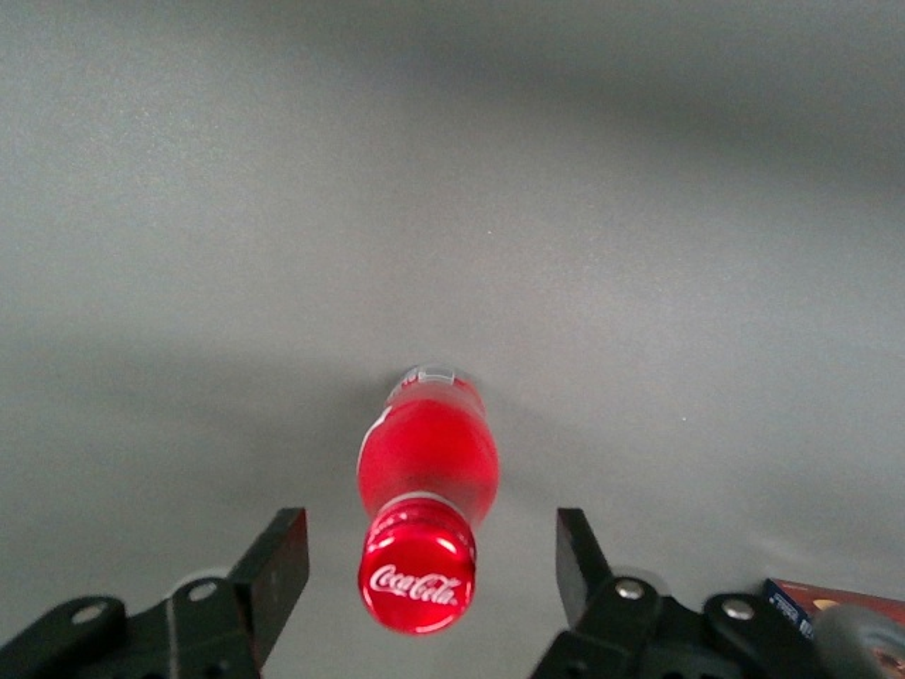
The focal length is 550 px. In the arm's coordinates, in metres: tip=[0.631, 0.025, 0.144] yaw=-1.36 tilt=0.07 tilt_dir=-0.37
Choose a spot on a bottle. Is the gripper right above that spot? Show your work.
Bottle: at (429, 466)
Spot straight below the gripper: (424, 527)
Gap right in the picture: about 0.001 m
Gap up in the picture: about 0.016 m
Picture right, in the arm's axes = (cos(yaw), sin(yaw)) = (cos(-1.36), sin(-1.36)) = (0.209, -0.978)
Picture up, in the arm's axes = (-sin(yaw), cos(yaw)) = (0.978, 0.209)
Move = gap right * picture right + gap up * picture up = 0.001 * (0.209, -0.978) + 0.016 * (0.978, 0.209) = (0.016, 0.002) m
Goal = tip + move = (0.631, 0.025) + (0.016, 0.002) = (0.647, 0.027) m
Length of the move = sqrt(0.016^2 + 0.002^2) = 0.016 m
Lined up (within 0.02 m)? 0.016 < 0.02, so yes
